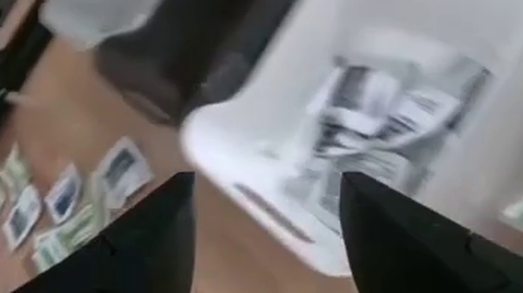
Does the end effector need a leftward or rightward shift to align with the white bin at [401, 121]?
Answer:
Aligning the TCP with the white bin at [401, 121] requires a shift to the right.
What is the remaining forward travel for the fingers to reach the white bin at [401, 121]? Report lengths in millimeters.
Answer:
For the fingertips to be even with the white bin at [401, 121], the arm must advance 150 mm.
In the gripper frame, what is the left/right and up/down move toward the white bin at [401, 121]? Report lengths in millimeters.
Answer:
In gripper coordinates, pointing the fingers straight at the white bin at [401, 121] calls for a shift of 82 mm to the right and 45 mm down.
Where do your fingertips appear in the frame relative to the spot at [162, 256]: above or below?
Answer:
The fingertips appear above the spot at [162, 256] in the frame.
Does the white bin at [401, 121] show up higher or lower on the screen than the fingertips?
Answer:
The white bin at [401, 121] is higher in the picture.
